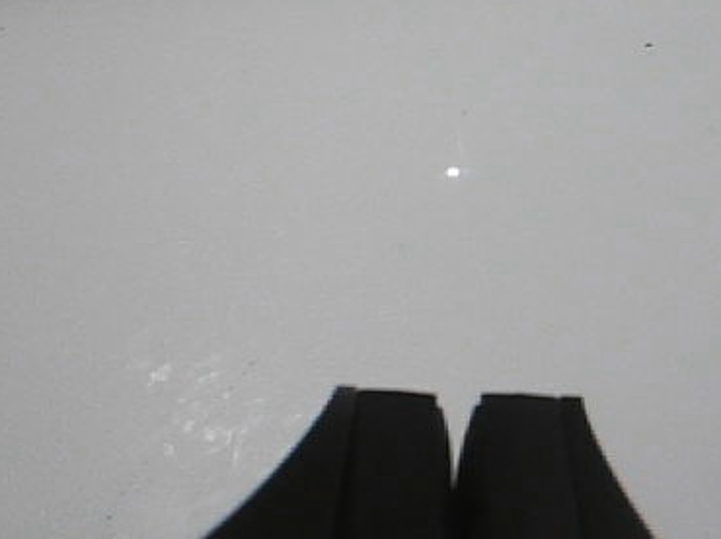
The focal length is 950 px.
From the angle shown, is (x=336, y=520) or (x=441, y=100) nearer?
(x=336, y=520)

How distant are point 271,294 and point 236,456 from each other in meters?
0.107

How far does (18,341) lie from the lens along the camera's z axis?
0.520 meters

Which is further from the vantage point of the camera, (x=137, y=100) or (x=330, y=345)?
(x=137, y=100)

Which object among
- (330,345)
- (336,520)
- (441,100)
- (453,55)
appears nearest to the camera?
(336,520)

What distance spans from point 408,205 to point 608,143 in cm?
14.1

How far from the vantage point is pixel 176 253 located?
56.1cm

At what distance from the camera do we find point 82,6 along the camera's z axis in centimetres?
80.4

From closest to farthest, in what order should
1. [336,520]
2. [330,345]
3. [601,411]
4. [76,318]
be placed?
1. [336,520]
2. [601,411]
3. [330,345]
4. [76,318]

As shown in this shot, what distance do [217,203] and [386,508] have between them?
1.683 ft

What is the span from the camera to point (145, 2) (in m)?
0.802

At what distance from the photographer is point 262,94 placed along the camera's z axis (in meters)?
0.684

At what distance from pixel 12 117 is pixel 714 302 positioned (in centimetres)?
48.1

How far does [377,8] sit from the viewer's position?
76.7cm

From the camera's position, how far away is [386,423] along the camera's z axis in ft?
0.355

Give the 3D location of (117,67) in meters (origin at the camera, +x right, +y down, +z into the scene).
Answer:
(-0.177, -0.150, 0.727)

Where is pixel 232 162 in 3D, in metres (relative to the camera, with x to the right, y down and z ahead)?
(-0.081, -0.069, 0.626)

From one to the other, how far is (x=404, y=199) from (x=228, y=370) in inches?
6.29

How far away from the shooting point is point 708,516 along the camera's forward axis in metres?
0.397

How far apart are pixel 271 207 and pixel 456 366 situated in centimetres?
17.3

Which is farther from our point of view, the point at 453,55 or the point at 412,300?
the point at 453,55

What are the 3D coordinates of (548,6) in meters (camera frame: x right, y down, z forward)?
(0.149, -0.210, 0.747)

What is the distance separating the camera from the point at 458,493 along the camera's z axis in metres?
0.102
